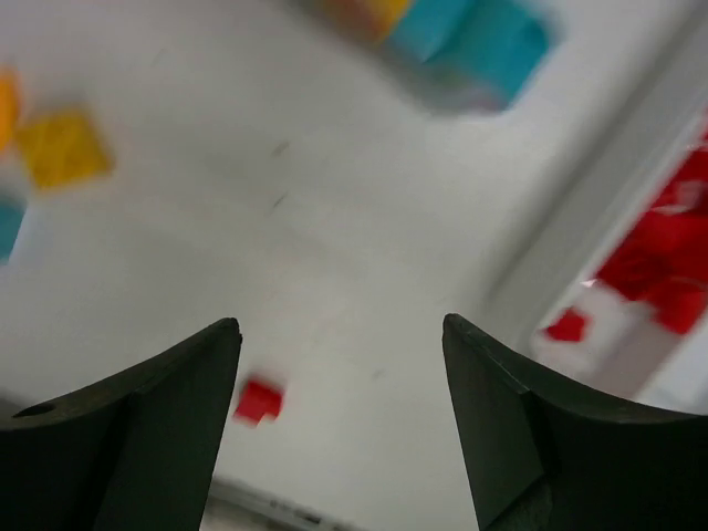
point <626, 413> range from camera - 6.6 centimetres
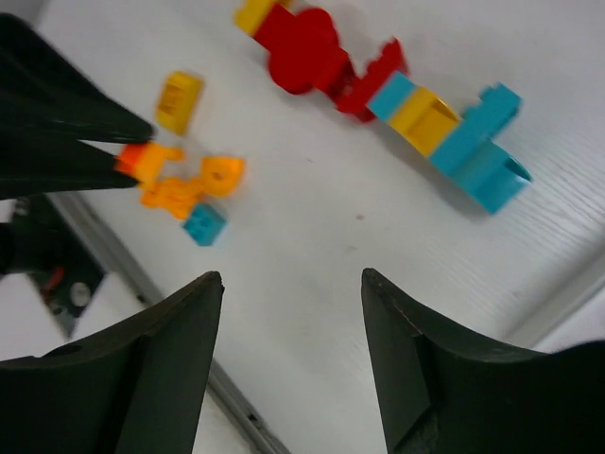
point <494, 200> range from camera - 22.8 centimetres
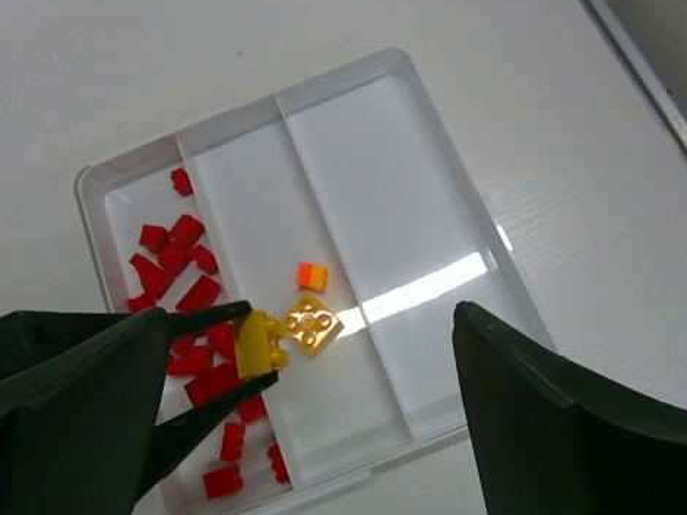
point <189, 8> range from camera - 48.9 centimetres
